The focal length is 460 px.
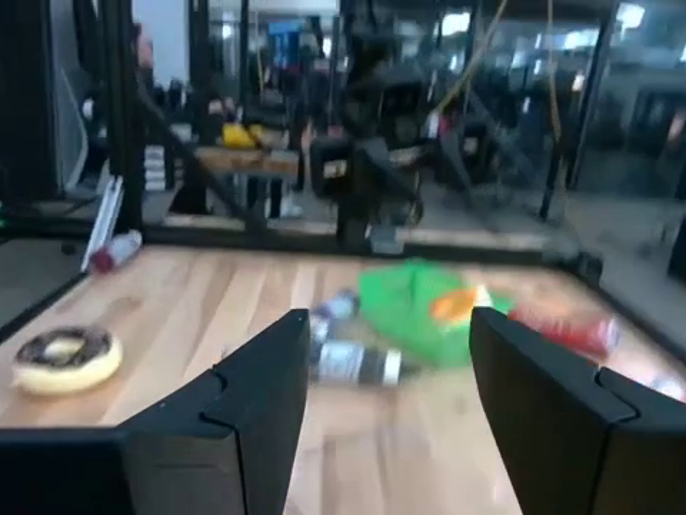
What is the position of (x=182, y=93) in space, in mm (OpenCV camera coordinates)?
(-794, -812, 2312)

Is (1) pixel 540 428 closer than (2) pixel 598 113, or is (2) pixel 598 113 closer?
(1) pixel 540 428

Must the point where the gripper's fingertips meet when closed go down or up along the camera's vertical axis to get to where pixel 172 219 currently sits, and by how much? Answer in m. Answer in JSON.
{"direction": "up", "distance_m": 0.084}

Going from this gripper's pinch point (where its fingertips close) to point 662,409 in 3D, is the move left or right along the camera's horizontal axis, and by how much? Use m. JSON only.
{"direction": "right", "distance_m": 0.029}

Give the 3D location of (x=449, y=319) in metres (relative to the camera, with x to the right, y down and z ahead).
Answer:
(0.111, 0.064, 0.481)

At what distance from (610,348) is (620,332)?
0.273 ft

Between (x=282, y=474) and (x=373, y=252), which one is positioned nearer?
(x=282, y=474)

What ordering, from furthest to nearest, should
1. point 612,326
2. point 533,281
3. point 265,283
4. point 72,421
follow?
point 533,281
point 265,283
point 612,326
point 72,421

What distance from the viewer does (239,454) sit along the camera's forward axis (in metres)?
0.062

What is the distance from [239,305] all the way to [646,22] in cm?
535.0

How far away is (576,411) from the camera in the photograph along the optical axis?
0.208 ft

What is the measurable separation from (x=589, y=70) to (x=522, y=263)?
463.4cm

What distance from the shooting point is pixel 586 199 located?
16.722ft

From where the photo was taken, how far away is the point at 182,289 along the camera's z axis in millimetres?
616

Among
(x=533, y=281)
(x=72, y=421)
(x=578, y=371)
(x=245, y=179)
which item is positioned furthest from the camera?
(x=245, y=179)

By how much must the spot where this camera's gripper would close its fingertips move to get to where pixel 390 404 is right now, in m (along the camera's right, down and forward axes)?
(0.030, 0.116, 0.315)

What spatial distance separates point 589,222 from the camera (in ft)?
15.113

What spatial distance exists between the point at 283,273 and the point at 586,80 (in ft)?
16.180

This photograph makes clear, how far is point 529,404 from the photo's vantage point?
3.02 inches

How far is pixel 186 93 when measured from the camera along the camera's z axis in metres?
2.332

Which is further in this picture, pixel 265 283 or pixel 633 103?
pixel 633 103

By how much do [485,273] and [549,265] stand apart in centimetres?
12.7

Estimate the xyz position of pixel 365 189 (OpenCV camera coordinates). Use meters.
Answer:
(0.022, -0.066, 0.451)

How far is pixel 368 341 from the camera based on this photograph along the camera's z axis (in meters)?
0.525

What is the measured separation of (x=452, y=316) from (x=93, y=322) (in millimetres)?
392

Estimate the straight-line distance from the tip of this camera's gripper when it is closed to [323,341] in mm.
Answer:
383

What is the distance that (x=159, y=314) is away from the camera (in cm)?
54.9
